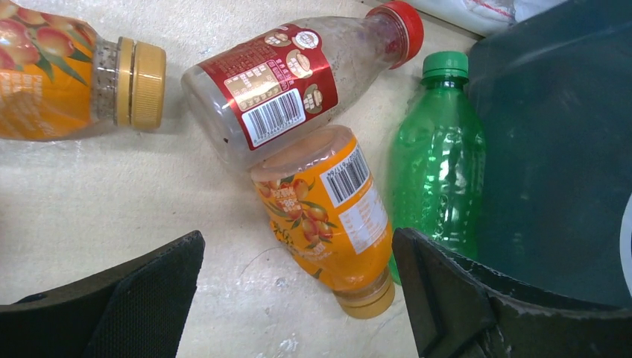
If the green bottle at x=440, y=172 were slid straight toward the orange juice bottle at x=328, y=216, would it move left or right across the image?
left
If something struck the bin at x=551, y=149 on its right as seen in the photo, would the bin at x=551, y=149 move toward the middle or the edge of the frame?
the middle
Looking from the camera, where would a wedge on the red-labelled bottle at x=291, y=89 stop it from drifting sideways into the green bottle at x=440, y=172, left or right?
right
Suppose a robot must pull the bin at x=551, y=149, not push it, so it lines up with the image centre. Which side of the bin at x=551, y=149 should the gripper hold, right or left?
left
